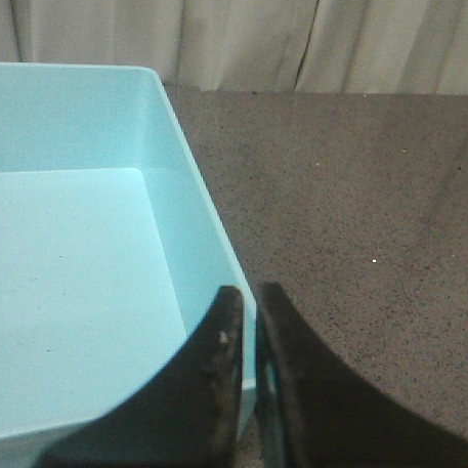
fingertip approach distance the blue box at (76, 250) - 25.4 cm
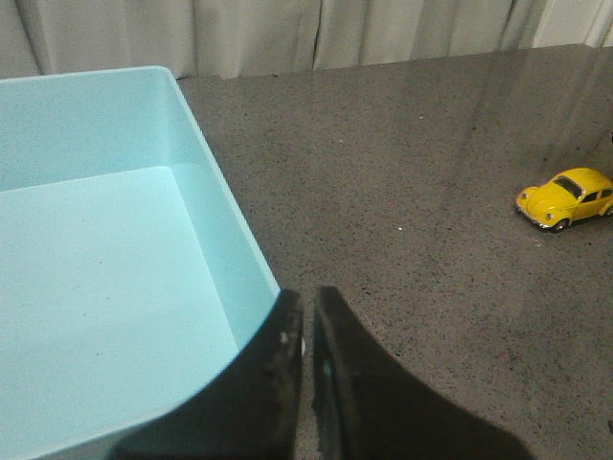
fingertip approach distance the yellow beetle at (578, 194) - 32.2 cm
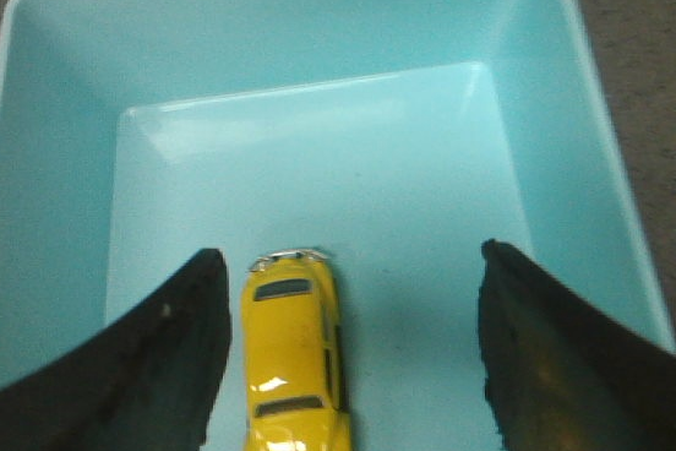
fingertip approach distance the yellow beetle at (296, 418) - 9.1 cm
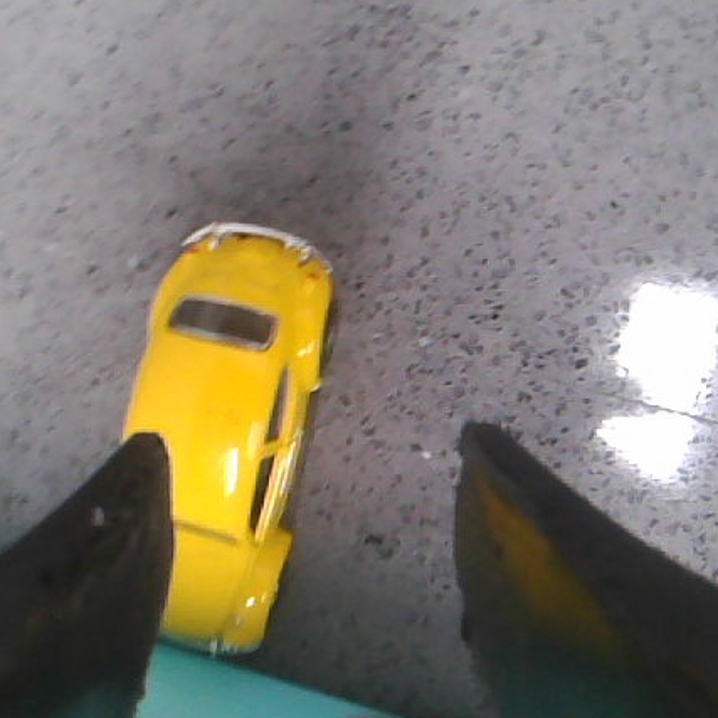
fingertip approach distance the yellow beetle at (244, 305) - 8.9 cm
